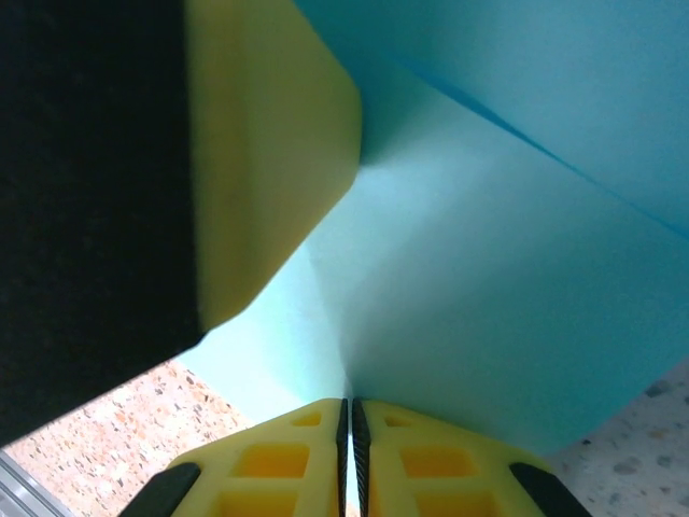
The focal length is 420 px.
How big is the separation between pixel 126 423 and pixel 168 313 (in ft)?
0.443

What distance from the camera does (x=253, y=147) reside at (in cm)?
3.9

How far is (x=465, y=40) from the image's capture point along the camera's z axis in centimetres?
5.8

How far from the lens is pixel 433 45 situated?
60 mm

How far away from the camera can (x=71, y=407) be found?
0.118 ft

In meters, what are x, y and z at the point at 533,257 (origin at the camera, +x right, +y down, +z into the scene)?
(0.029, -0.001, 0.064)

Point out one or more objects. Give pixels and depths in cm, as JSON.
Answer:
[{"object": "paper", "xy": [506, 270], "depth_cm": 6.7}]

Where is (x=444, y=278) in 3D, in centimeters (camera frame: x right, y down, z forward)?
(1.7, 0.3, 7.2)

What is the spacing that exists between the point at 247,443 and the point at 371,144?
0.054m

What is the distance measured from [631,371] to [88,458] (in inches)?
7.78

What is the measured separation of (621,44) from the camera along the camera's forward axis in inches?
2.00

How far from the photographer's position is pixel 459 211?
67mm

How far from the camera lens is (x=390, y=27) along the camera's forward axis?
62 millimetres

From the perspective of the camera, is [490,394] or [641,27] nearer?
[641,27]

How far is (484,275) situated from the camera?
0.069 meters

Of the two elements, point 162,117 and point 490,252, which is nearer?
point 162,117

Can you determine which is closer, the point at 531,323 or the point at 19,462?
the point at 531,323
